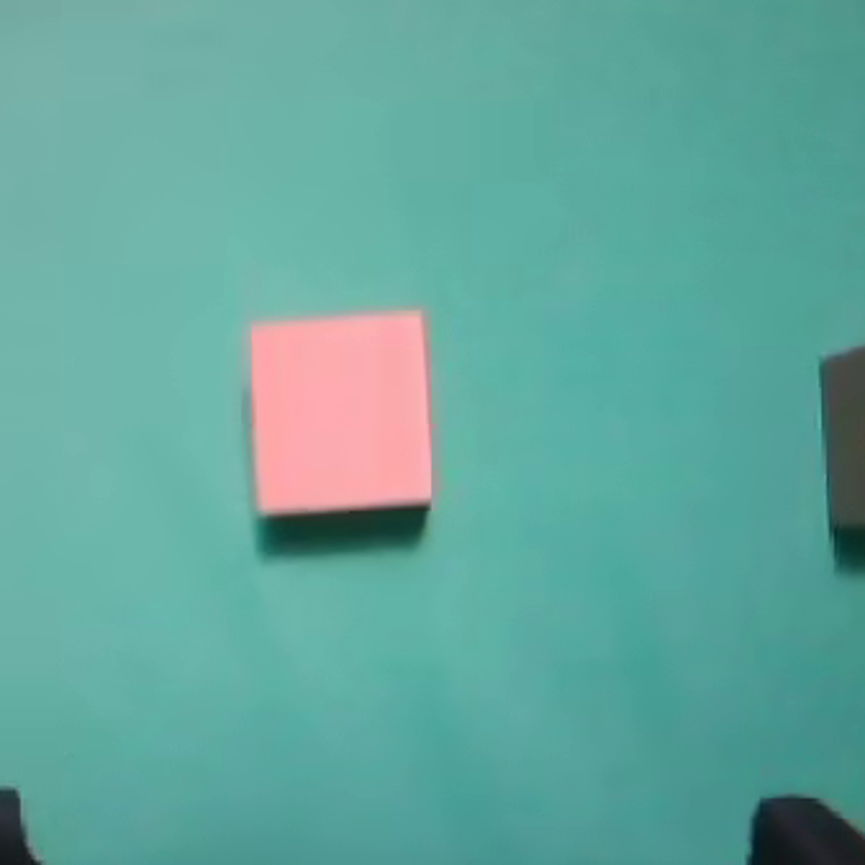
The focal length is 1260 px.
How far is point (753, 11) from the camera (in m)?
0.24
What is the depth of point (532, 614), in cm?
23.7
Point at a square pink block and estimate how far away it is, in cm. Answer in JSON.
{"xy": [342, 383], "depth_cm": 21.3}
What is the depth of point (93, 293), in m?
0.24
